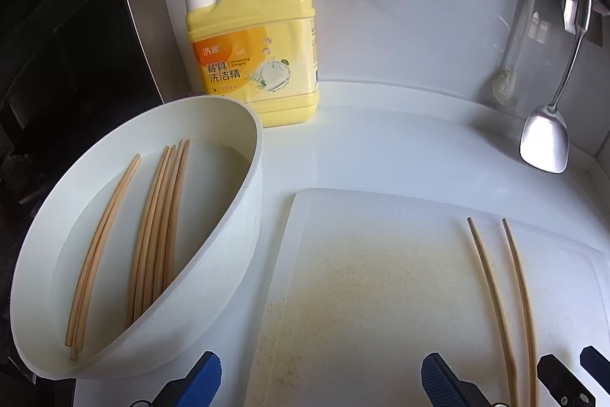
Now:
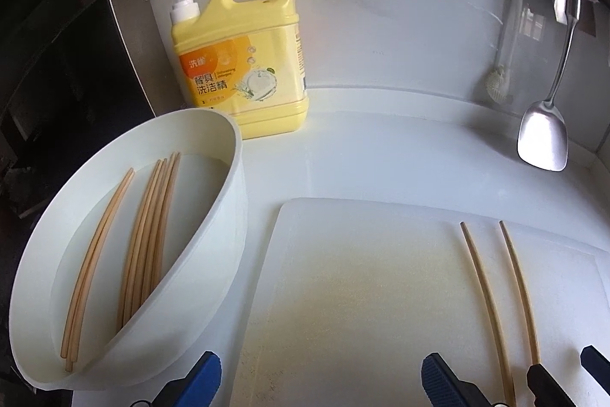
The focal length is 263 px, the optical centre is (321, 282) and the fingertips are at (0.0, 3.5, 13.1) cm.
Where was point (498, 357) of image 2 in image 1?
[503, 349]
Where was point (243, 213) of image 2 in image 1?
[259, 201]
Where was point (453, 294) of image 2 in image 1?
[459, 285]
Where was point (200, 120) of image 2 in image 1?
[213, 108]
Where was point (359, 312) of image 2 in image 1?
[371, 300]
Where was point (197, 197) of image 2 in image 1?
[210, 185]
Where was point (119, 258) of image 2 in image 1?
[127, 246]
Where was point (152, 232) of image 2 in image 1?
[163, 219]
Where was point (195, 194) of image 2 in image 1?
[207, 182]
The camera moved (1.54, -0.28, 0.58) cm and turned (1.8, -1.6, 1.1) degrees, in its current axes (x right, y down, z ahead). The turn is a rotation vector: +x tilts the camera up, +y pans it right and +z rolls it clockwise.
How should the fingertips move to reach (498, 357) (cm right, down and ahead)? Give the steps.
In image 1: (503, 349)
Lens distortion: too large to triangulate
Estimated depth: about 13.7 cm
Right of the camera: about 11.5 cm
Down from the camera: about 4.9 cm
From the fingertips = (right, down, depth) - fingertips = (11.5, 4.9, 13.7) - (0.0, 3.5, 13.1) = (11.5, 1.4, 0.6) cm
Between the fingers? no
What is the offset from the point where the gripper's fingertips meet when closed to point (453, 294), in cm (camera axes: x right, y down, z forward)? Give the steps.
In image 1: (459, 285)
Lens distortion: too large to triangulate
Estimated depth: about 16.1 cm
Right of the camera: about 8.9 cm
Down from the camera: about 0.8 cm
From the fingertips = (right, down, depth) - fingertips = (8.9, 0.8, 16.1) - (0.0, 3.5, 13.1) = (8.9, -2.7, 3.0) cm
Between the fingers? no
